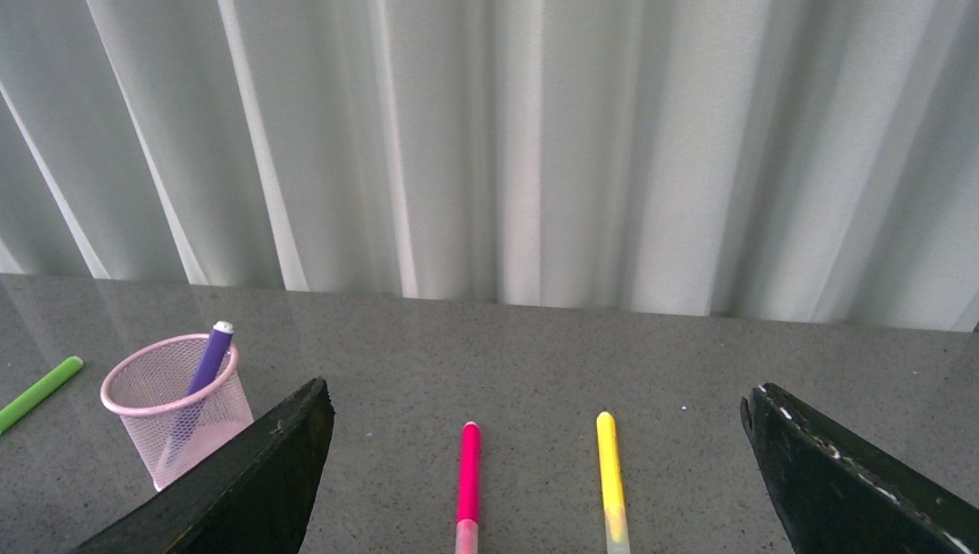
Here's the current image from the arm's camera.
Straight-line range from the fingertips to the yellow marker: 31 cm.
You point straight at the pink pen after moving 3 cm left and 25 cm down.
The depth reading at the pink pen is 36 cm.
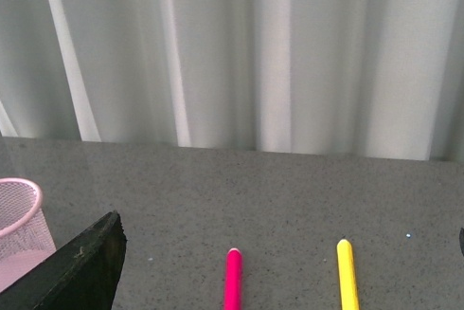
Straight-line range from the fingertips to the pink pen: 31 cm.
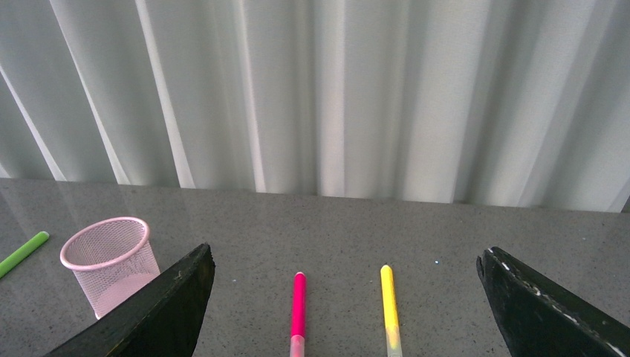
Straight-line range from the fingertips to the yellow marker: 32 cm.
